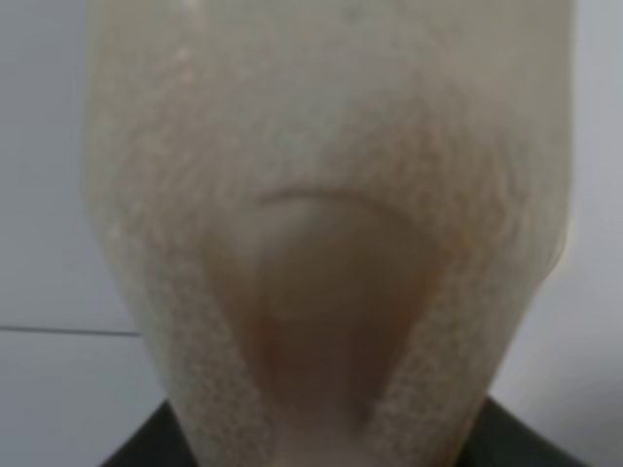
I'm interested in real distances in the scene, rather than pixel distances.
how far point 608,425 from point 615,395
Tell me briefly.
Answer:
Approximately 13 mm.
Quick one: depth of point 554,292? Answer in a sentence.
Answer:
It's 281 mm away.
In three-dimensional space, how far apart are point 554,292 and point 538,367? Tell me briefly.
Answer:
Approximately 36 mm.
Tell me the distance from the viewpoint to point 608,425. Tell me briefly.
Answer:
Roughly 242 mm.
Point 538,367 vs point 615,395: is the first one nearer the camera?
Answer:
no
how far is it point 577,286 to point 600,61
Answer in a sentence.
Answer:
They're about 105 mm apart.
